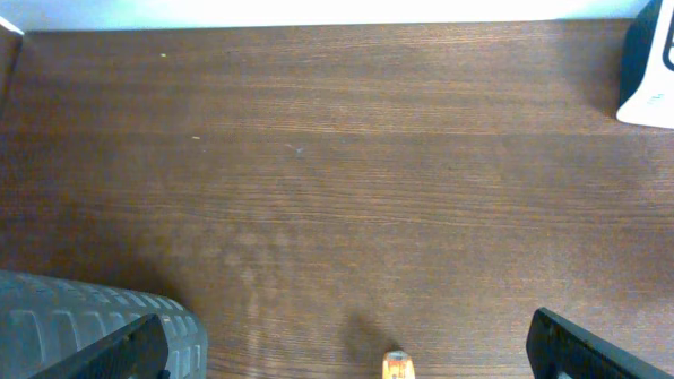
| the grey perforated basket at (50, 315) sideways distance from gripper (centimetres; positive means left) | 14.6 |
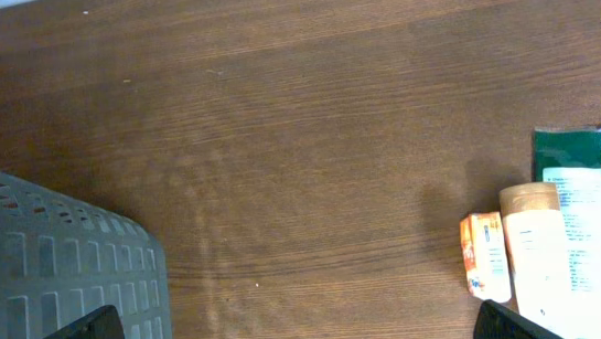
| the grey perforated basket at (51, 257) sideways distance from gripper (centimetres; use signs: + is left) | 15.6 |
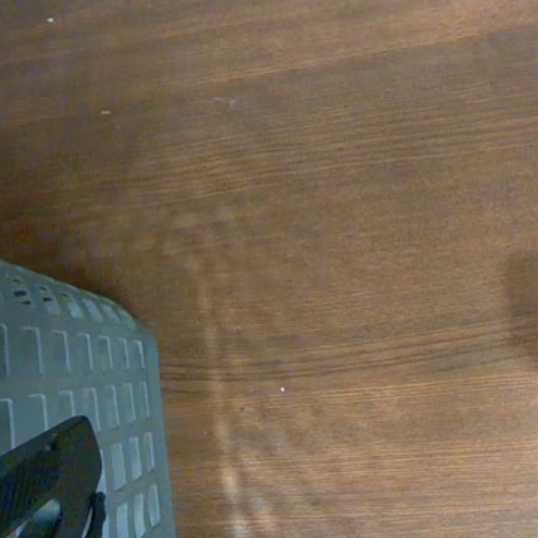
| the grey perforated basket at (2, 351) sideways distance from gripper (centimetres; positive means left) | 15.5 |
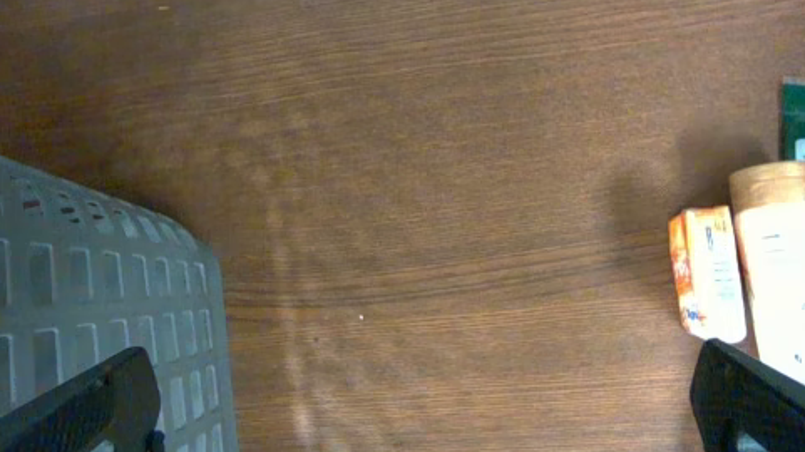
| the grey perforated basket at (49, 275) sideways distance from gripper (centimetres; positive means left) | 15.8 |
